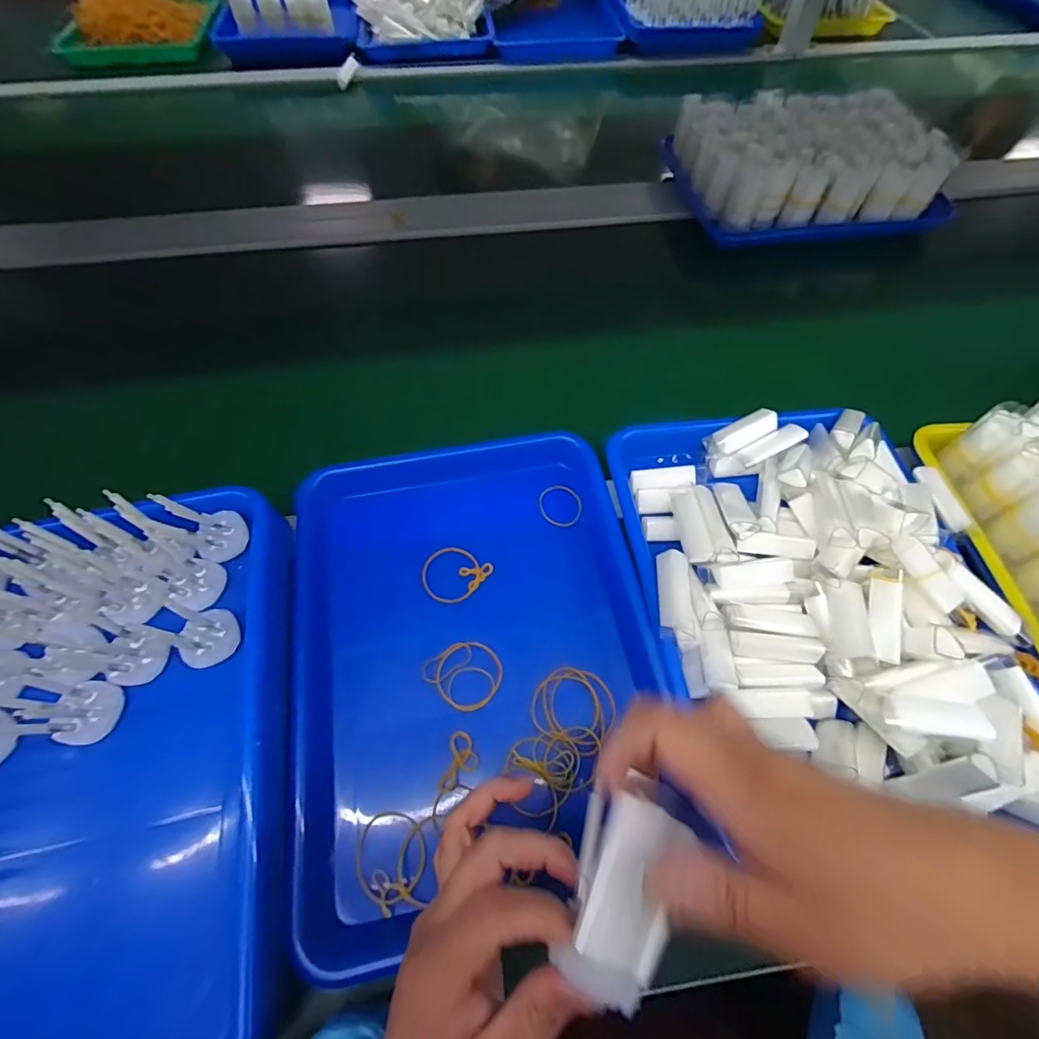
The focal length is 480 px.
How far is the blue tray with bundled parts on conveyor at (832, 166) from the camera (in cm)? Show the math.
Edge pixels: (670, 168), (959, 153)
Actual size ≈ 37.4 cm
Apparent size = √((959 − 670)² + (168 − 153)²) = 289 px
Distance = focal length × actual size / apparent size = 480 × 37.4 / 289 = 62.1 cm
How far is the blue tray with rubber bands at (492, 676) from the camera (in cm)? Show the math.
Edge pixels: (384, 459), (384, 976)
Actual size ≈ 37.6 cm
Apparent size = 976 − 459 = 517 px
Distance = focal length × actual size / apparent size = 480 × 37.6 / 517 = 34.9 cm
